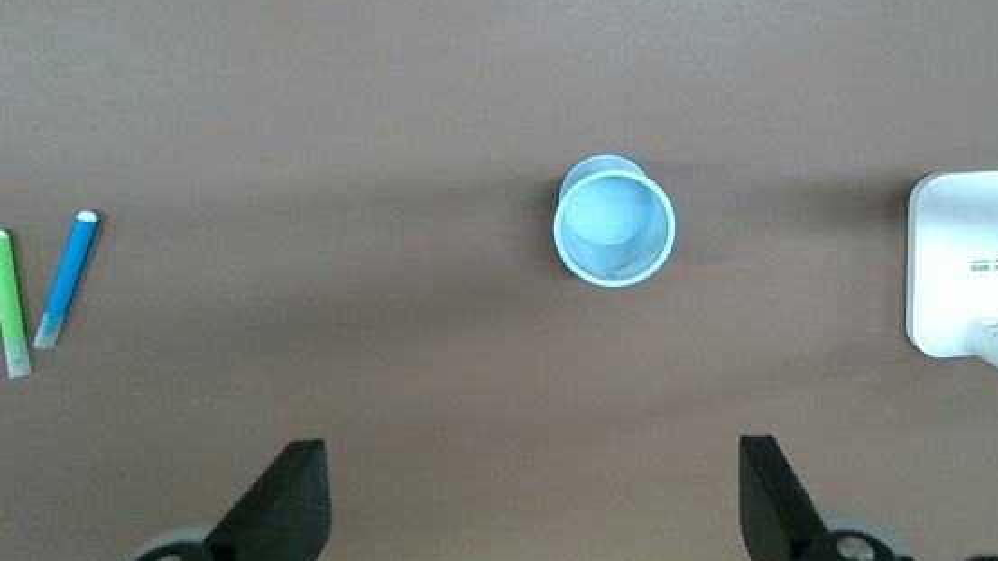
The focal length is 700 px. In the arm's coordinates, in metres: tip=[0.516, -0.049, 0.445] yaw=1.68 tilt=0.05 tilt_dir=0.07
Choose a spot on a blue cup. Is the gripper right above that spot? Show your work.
Blue cup: pixel (616, 215)
Going straight down, the gripper lands at: (562, 200)
Offset right in the image ≈ 0.043 m
Offset up in the image ≈ -0.026 m
Image right, in the arm's axes = (cos(yaw), sin(yaw)) = (cos(1.68), sin(1.68)) = (-0.109, 0.994)
Image up, in the arm's axes = (-sin(yaw), cos(yaw)) = (-0.994, -0.109)
Move = offset right × image right + offset up × image up = 0.043 × (-0.109, 0.994) + (-0.026) × (-0.994, -0.109) = (0.021, 0.046) m
Target = tip + move = (0.516, -0.049) + (0.021, 0.046) = (0.537, -0.003) m
Distance to move = √(0.021² + 0.046²) = 0.051 m
Lined up (within 0.02 m)? 0.051 ≥ 0.02, so no
